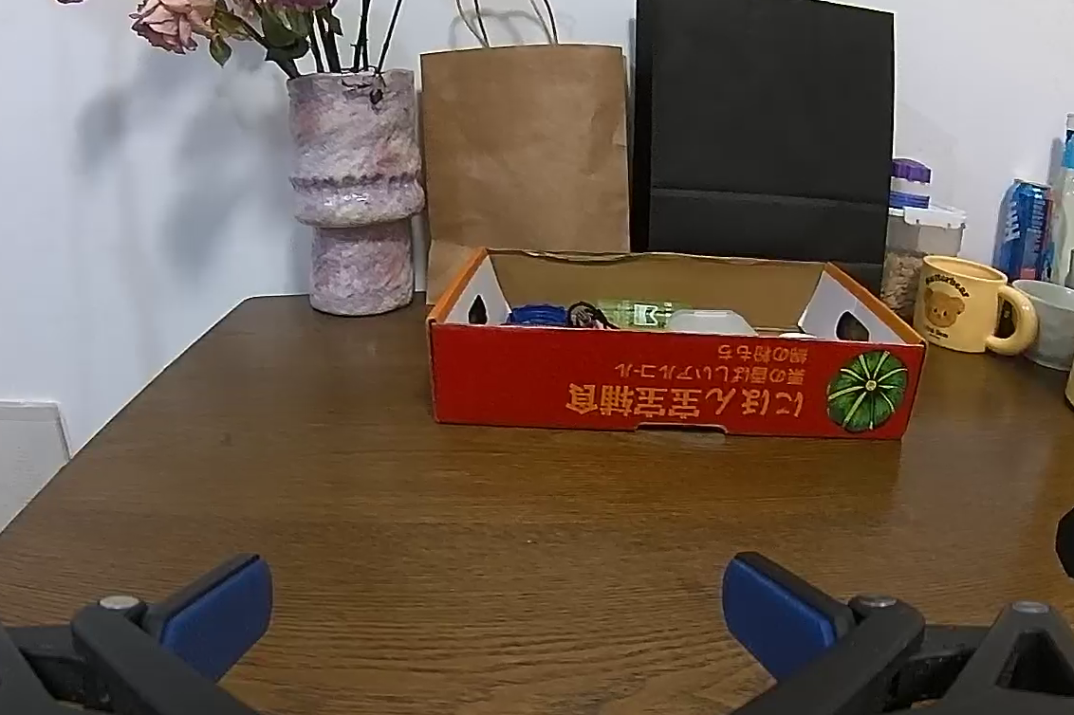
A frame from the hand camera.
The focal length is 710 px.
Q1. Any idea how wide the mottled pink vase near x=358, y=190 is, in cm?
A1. 12.6 cm

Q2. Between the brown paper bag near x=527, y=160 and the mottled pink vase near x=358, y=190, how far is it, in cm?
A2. 16.8 cm

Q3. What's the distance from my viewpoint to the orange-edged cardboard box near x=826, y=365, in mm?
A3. 416 mm

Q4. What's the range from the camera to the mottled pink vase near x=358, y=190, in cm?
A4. 63.2 cm

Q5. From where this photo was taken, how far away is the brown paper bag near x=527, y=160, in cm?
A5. 67.3 cm

